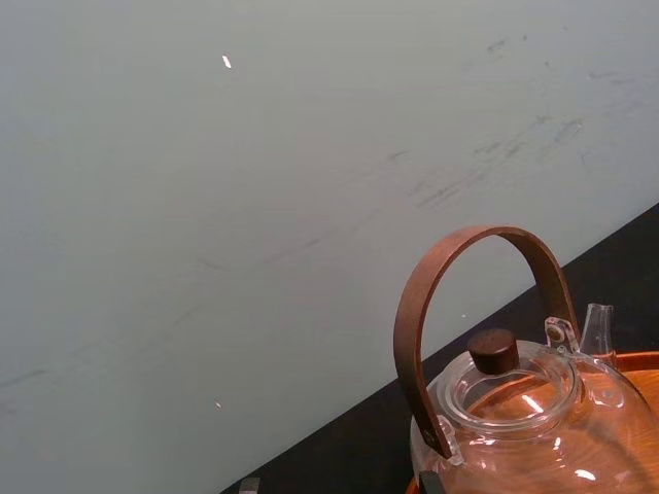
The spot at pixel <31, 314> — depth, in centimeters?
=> About 35.5 centimeters.
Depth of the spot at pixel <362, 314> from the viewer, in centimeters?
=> About 42.9 centimeters.
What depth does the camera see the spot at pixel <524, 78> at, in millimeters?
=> About 430 millimeters.
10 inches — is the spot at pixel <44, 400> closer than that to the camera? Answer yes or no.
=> No.
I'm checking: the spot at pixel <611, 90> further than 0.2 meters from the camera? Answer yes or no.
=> Yes.
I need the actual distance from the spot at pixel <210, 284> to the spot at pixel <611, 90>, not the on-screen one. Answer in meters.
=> About 0.490 meters.
